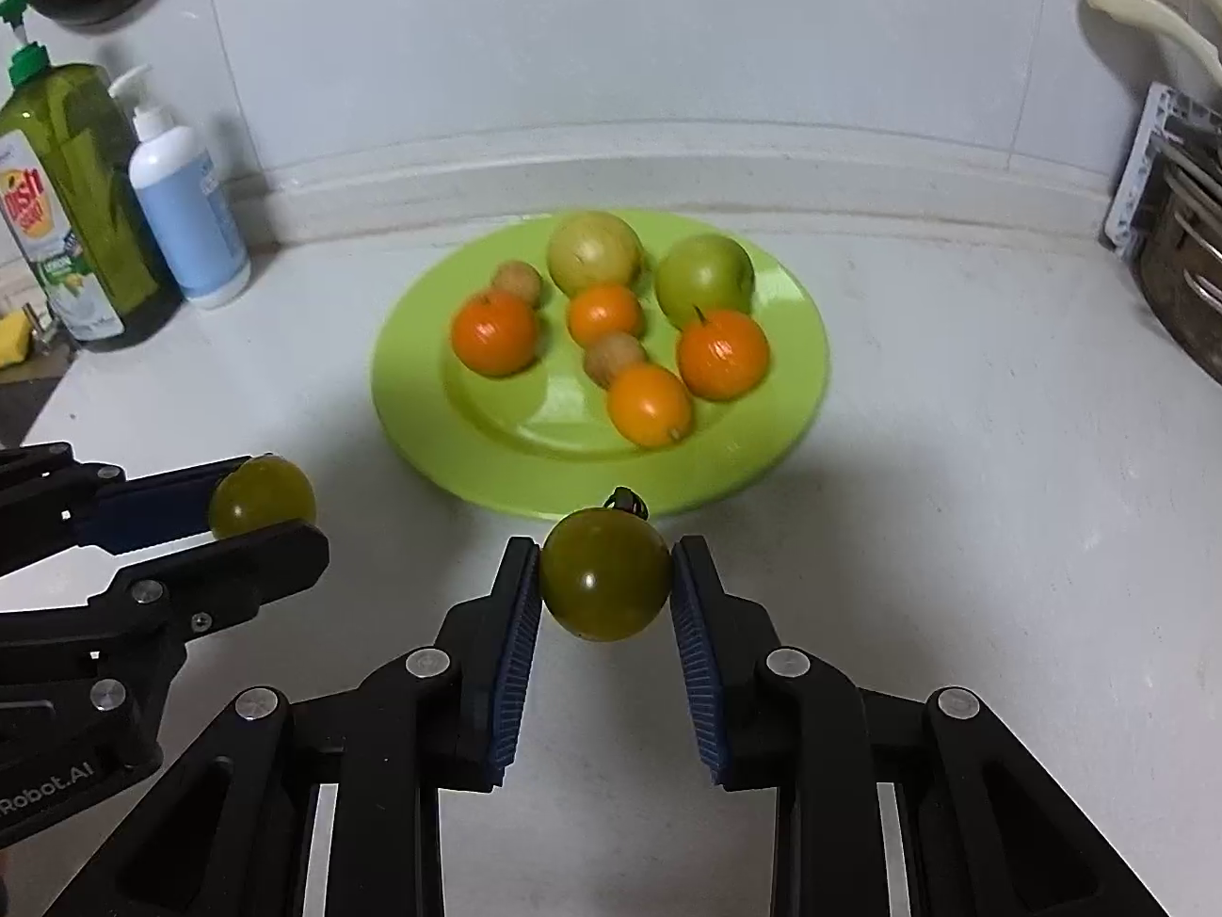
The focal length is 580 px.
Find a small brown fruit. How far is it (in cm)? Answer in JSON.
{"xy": [609, 355], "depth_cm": 25.2}
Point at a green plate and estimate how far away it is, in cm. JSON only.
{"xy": [531, 444], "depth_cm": 24.6}
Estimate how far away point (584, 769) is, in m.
0.159
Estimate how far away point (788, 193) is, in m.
0.378
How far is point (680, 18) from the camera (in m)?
0.306
